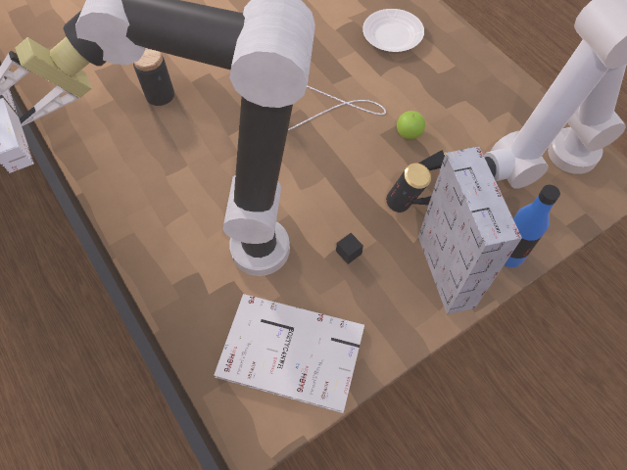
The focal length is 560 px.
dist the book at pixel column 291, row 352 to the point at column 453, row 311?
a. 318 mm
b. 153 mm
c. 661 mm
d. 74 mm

a.

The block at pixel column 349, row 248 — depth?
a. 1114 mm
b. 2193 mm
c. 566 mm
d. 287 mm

a.

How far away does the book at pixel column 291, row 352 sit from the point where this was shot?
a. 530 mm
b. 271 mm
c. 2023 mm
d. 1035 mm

d.

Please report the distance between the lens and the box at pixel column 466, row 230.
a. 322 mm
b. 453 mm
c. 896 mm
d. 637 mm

c.

